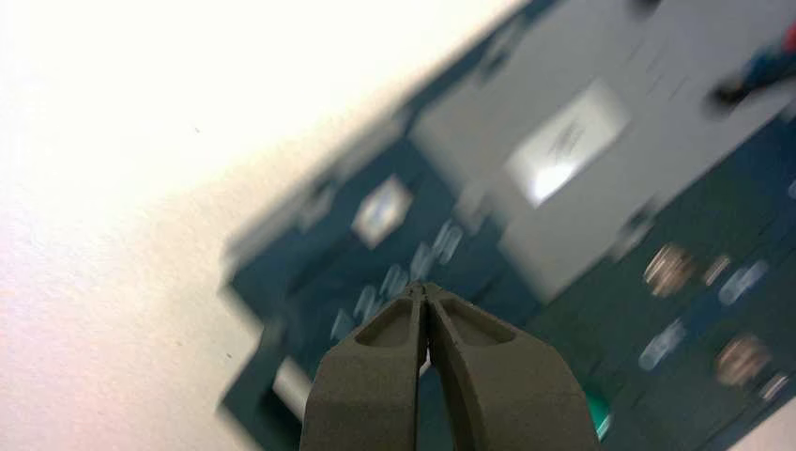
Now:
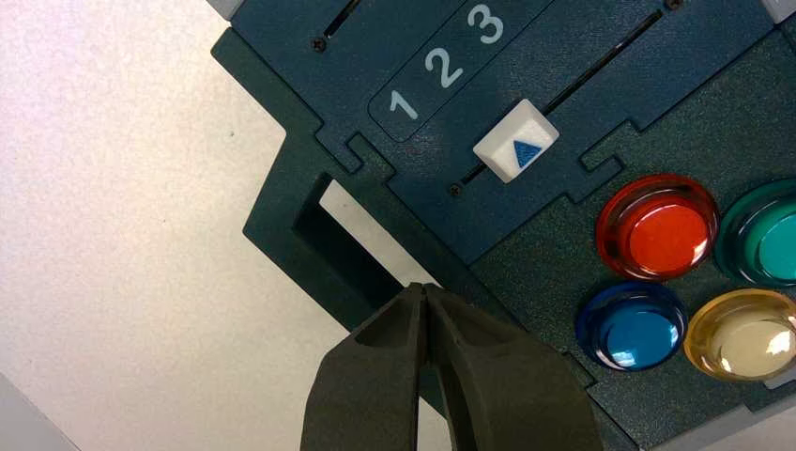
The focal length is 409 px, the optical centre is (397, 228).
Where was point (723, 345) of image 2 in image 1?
out of view
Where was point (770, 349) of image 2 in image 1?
out of view
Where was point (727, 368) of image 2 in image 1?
out of view
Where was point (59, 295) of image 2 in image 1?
out of view
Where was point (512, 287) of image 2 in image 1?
out of view
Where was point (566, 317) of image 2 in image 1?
out of view
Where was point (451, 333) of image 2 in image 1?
on the gripper
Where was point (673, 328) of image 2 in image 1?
out of view
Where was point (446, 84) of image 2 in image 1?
hidden
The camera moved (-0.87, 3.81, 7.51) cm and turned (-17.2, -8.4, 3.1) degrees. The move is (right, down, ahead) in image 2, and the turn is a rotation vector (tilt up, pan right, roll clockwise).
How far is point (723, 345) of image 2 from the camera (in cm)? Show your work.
Same point in image 1: out of view, so can't triangulate
Depth: about 12.1 cm
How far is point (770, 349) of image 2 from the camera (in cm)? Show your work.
Same point in image 1: out of view, so can't triangulate
Depth: about 11.9 cm
